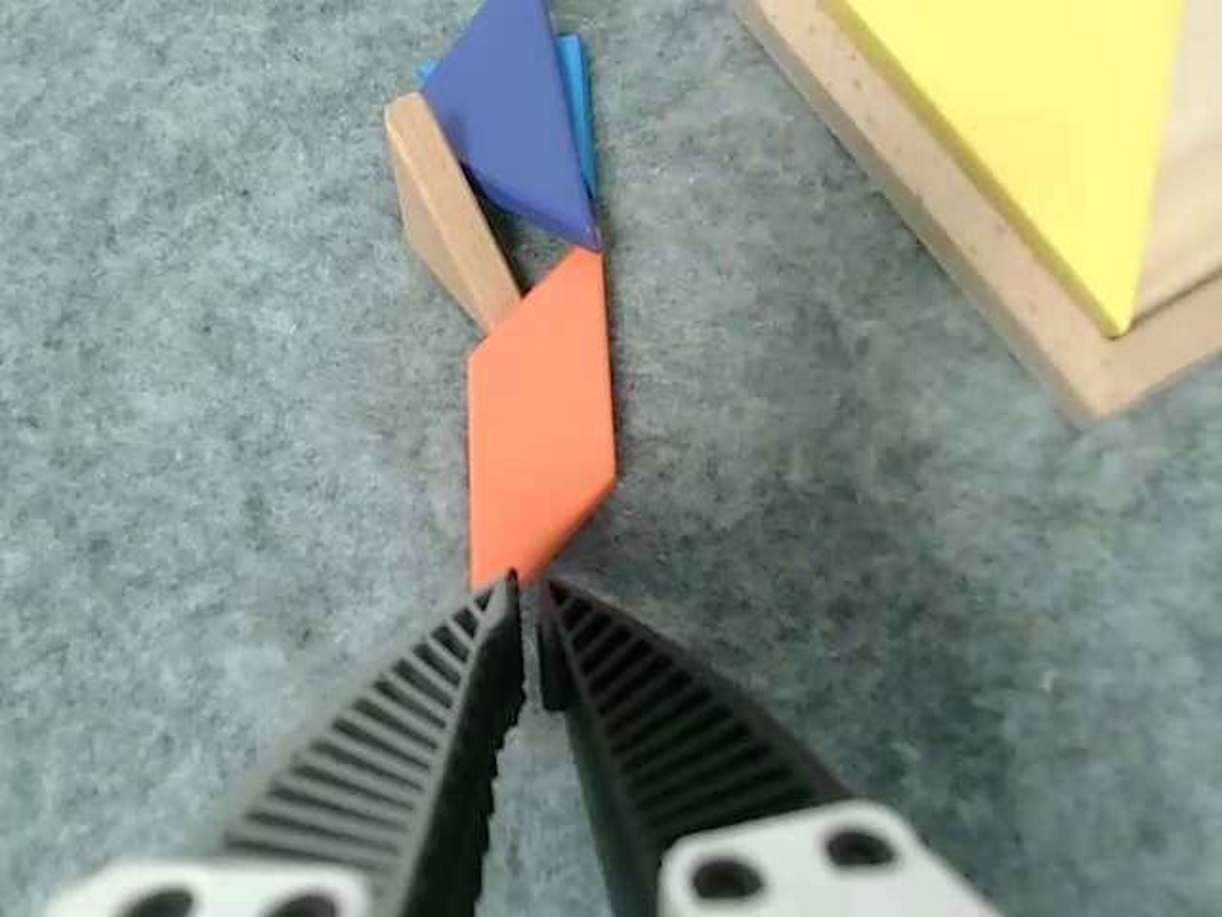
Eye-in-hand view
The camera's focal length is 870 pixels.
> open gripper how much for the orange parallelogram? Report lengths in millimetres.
I'd put it at 24 millimeters.
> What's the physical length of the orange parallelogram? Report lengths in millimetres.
I'd guess 48 millimeters.
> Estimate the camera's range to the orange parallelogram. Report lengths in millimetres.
Roughly 140 millimeters.
